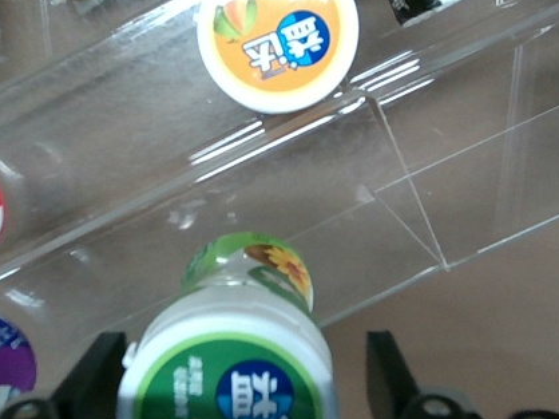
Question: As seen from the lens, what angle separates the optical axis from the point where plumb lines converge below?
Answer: Approx. 12 degrees

